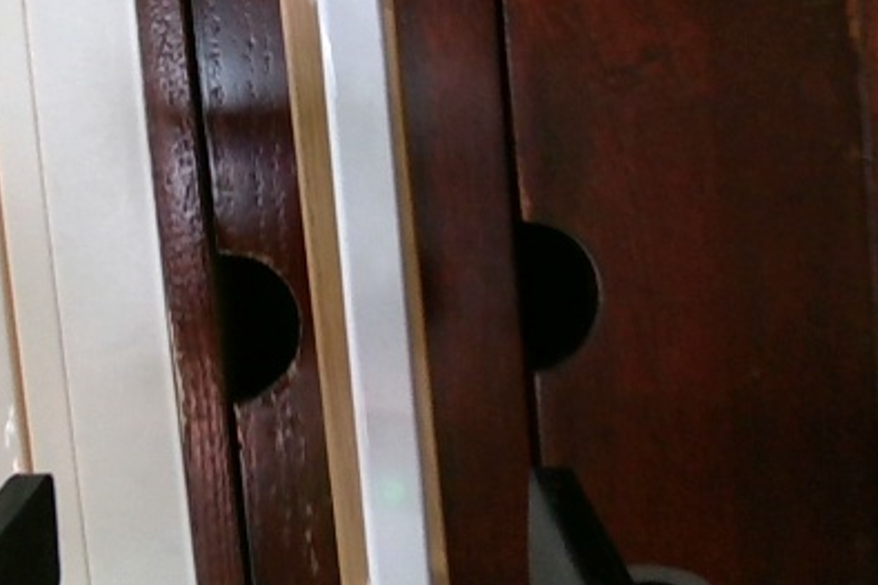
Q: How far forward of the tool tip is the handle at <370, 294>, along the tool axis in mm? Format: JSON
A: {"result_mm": 41}
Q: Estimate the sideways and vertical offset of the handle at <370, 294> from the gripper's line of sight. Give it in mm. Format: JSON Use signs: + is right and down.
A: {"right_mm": 17, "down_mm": -17}
